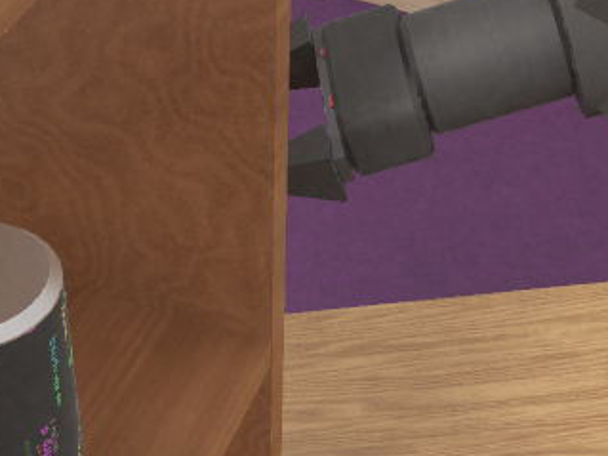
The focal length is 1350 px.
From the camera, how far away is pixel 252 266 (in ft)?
1.886

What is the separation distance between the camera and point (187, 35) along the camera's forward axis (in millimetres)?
514

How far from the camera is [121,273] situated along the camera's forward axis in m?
0.605

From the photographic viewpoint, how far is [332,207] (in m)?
2.626

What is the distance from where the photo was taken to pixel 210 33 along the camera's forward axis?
1.673ft

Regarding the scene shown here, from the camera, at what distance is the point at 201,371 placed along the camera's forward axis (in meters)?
0.581
